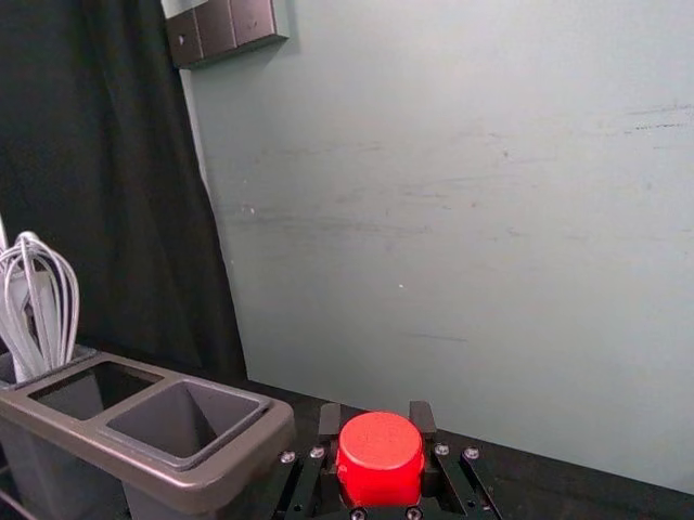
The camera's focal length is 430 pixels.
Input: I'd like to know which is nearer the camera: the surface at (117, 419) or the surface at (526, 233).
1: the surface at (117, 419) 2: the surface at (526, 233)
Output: 1
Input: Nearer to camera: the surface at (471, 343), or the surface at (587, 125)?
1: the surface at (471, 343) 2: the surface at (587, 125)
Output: 2
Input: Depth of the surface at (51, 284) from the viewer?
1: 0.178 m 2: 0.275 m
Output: 2
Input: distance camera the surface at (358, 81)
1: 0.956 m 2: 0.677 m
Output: 2
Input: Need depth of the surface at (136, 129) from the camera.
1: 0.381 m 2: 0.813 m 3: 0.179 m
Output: 2
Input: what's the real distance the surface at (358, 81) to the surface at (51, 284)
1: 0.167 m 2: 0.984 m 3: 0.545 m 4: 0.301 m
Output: 3
